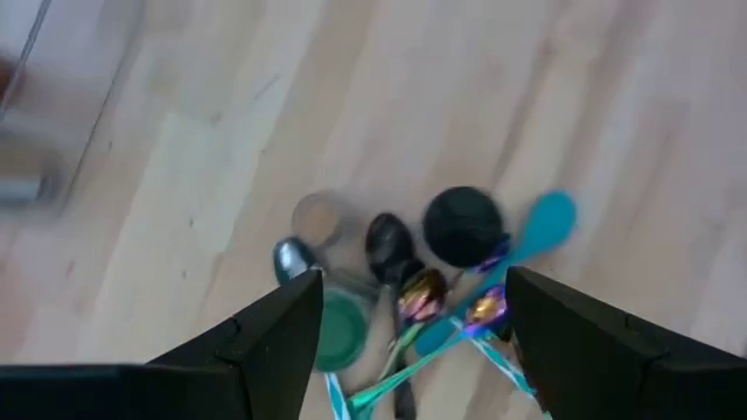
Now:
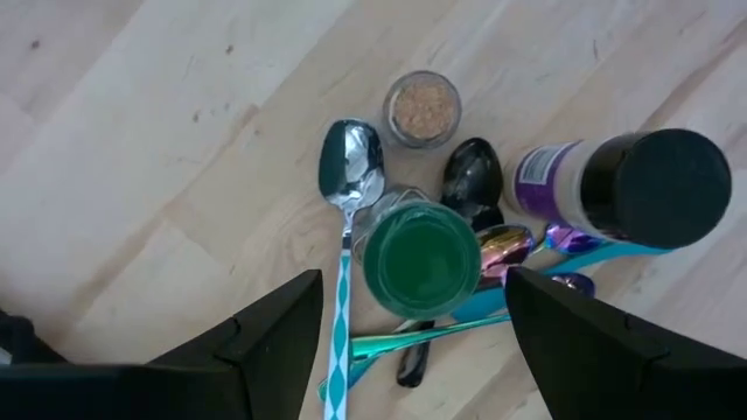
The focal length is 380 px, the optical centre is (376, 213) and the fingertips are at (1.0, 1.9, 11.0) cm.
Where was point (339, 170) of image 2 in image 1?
[286, 278]
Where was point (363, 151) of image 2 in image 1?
[296, 259]
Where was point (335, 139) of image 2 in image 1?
[277, 259]
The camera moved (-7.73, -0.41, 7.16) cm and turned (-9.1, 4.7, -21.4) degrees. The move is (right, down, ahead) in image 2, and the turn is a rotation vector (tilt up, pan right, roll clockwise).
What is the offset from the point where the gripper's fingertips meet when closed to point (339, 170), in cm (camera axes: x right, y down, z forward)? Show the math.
In image 1: (286, 278)
Lens distortion: small
Corrected for the turn = (286, 278) rotated by (9.1, -4.7, 21.4) degrees = (247, 176)
Disparity in x = 247 − 339 = -92 px
Pixels from centre = 247 − 376 = -129 px
Depth = (focal length × move right − pixels from centre × move ahead) / disparity = (380 × (-7.73) − (-129) × 7.16) / (-92) = (-2937.4 − (-923.64)) / (-92) = -2013.76 / (-92) = 21.9 cm
Right of the camera = (x − centre x) × depth / focal length = (339 − 376) × 21.9 / 380 = -2.1 cm
Down from the camera = (y − centre y) × depth / focal length = (170 − 213) × 21.9 / 380 = -2.5 cm
From the fingertips = (right, down, depth) − fingertips = (-2.1, -2.5, 21.9) − (1.0, 1.9, 11.0) = (-3.1, -4.4, 10.9) cm
Is that point where the fingertips would close? no
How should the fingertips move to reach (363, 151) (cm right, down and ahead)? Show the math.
In image 1: (296, 259)
Lens distortion: small
Corrected for the turn = (296, 259) rotated by (9.1, -4.7, 21.4) degrees = (263, 161)
Disparity in x = 263 − 363 = -100 px
Pixels from centre = 263 − 376 = -113 px
Depth = (focal length × move right − pixels from centre × move ahead) / disparity = (380 × (-7.73) − (-113) × 7.16) / (-100) = (-2937.4 − (-809.08)) / (-100) = -2128.32 / (-100) = 21.3 cm
Right of the camera = (x − centre x) × depth / focal length = (363 − 376) × 21.3 / 380 = -0.7 cm
Down from the camera = (y − centre y) × depth / focal length = (151 − 213) × 21.3 / 380 = -3.5 cm
From the fingertips = (right, down, depth) − fingertips = (-0.7, -3.5, 21.3) − (1.0, 1.9, 11.0) = (-1.7, -5.4, 10.3) cm
Is that point where the fingertips would close? no
